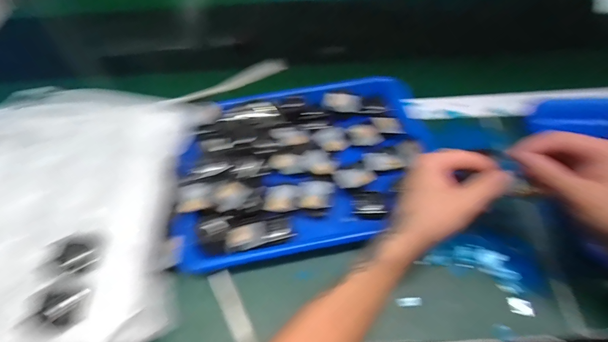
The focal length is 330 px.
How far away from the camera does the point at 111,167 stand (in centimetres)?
38.0

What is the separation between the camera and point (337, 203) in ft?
1.366

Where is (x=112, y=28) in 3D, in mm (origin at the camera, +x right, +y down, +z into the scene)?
(-512, -382, 881)

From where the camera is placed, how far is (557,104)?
46.6 cm

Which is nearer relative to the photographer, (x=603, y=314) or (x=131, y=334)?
(x=131, y=334)

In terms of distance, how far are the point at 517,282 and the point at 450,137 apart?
208 millimetres

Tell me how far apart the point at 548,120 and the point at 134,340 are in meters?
0.577

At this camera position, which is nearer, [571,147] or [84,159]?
[571,147]

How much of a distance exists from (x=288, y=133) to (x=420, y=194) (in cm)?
22.2

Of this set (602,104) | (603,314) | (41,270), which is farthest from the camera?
(602,104)

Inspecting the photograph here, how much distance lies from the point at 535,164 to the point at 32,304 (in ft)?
1.593

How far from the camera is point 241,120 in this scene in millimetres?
464

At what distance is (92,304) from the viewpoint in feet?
1.028

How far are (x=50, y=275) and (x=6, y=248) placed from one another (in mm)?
64

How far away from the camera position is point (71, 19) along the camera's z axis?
0.842 m

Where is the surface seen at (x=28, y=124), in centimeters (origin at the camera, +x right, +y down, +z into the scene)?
(-33.4, -5.6, 40.0)

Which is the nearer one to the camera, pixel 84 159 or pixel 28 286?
pixel 28 286

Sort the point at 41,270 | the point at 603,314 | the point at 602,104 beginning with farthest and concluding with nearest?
the point at 602,104 → the point at 603,314 → the point at 41,270

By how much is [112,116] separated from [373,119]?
35.1 cm

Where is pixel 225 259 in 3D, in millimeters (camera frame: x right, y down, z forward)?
(-89, 101, 375)

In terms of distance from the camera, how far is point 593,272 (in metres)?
0.368

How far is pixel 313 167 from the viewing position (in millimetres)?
443

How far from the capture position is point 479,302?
0.374 meters
